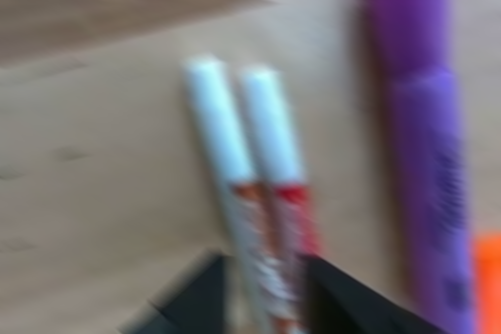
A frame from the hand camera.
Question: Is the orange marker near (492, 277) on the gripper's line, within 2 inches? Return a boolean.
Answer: False

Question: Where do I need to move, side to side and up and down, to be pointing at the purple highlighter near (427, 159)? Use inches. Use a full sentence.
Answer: The gripper is lined up with the purple highlighter near (427, 159) once it moves 1.7 inches right and 1.0 inches up.

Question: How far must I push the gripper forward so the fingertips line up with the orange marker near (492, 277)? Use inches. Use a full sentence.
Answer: Counting only the direction the gripper points, the orange marker near (492, 277) is ahead of the jaw tips by 1.3 inches.

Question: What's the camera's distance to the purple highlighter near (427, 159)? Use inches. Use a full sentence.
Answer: The distance between the lens and the purple highlighter near (427, 159) is 4.6 inches.

